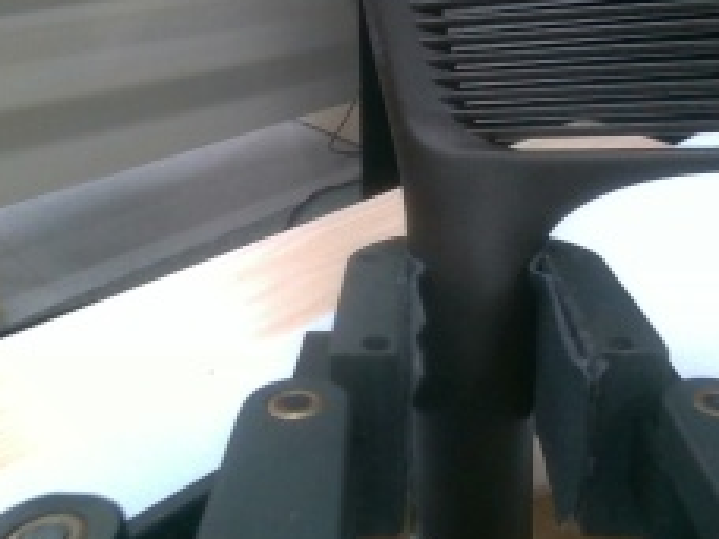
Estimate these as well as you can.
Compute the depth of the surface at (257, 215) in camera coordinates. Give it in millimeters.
1710 millimeters, roughly.
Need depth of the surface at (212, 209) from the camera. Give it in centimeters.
It's about 173.3 centimeters away.
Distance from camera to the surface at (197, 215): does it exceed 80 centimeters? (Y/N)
Y
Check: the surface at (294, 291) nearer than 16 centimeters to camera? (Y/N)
N
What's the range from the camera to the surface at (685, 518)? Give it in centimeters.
It's about 6.5 centimeters away.
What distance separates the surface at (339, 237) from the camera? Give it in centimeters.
Estimated at 39.0 centimeters.
